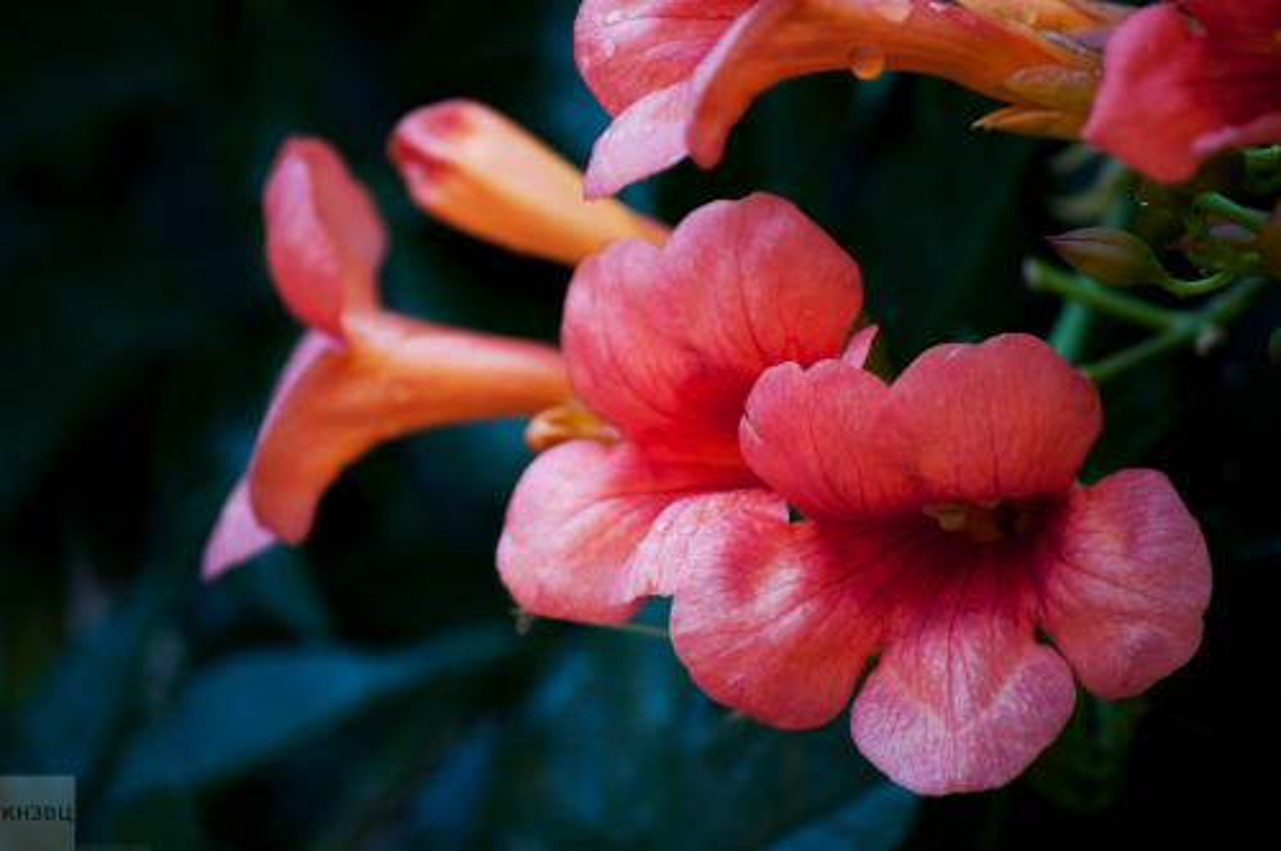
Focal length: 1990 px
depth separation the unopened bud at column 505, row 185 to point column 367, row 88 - 0.118 m
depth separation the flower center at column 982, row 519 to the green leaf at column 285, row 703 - 0.101 m
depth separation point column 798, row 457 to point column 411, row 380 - 0.058 m
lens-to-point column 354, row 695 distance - 0.283 m
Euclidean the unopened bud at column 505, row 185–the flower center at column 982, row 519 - 0.072 m
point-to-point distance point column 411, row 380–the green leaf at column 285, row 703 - 0.081 m
